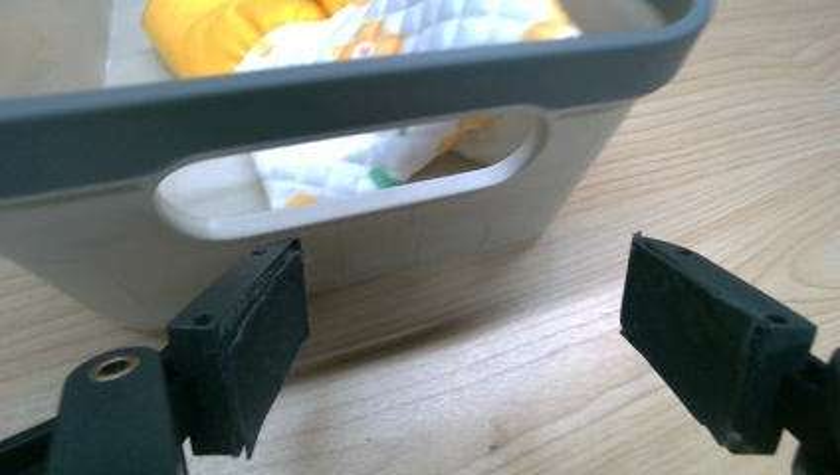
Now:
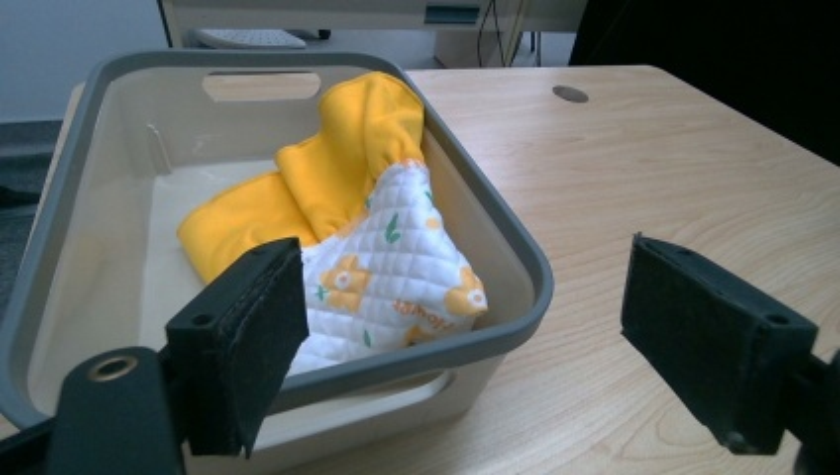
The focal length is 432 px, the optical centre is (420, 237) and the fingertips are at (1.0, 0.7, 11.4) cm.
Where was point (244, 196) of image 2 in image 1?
out of view
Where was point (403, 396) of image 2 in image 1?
[460, 179]
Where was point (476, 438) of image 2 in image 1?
[550, 271]
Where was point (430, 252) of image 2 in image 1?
out of view
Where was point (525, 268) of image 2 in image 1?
[647, 2]
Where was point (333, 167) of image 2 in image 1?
out of view
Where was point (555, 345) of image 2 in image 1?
[647, 170]
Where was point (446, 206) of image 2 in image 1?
out of view
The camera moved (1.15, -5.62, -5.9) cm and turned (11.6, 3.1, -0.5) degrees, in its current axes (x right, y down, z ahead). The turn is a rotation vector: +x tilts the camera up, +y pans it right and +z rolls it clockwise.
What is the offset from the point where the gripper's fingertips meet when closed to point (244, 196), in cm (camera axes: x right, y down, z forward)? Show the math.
Same point in image 1: out of view, so can't triangulate
Estimated depth ≈ 27.0 cm
Right of the camera = (x - centre x) * depth / focal length = (244 - 420) * 27.0 / 432 = -11.0 cm
Down from the camera = (y - centre y) * depth / focal length = (196 - 237) * 27.0 / 432 = -2.6 cm
Offset = (right, down, depth) - fingertips = (-11.0, -2.6, 27.0) - (1.0, 0.7, 11.4) = (-12.0, -3.3, 15.6) cm
Between the fingers? no
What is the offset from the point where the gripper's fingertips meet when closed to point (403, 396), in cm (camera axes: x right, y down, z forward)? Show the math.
Same point in image 1: (460, 179)
Lens distortion: small
Without the rotation = (460, 179) rotated by (-11.6, -3.1, 0.5) degrees = (436, 267)
Parallax in y = 267 - 396 = -129 px
Pixels from centre = 267 - 237 = 30 px
Depth = (focal length * move down - pixels from centre * move ahead) / parallax = (432 * (-5.62) - 30 * (-5.9)) / (-129) = (-2427.84 - (-177)) / (-129) = -2250.84 / (-129) = 17.4 cm
Right of the camera = (x - centre x) * depth / focal length = (403 - 420) * 17.4 / 432 = -0.7 cm
Down from the camera = (y - centre y) * depth / focal length = (396 - 237) * 17.4 / 432 = 6.4 cm
Offset = (right, down, depth) - fingertips = (-0.7, 6.4, 17.4) - (1.0, 0.7, 11.4) = (-1.7, 5.7, 6.0) cm
Between the fingers? no
